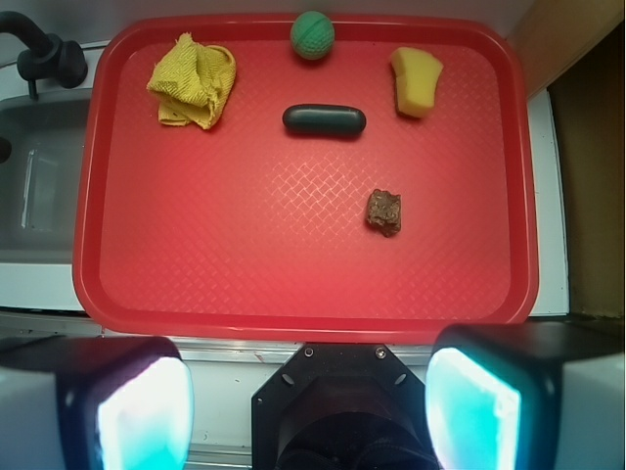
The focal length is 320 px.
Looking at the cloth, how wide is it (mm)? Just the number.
66
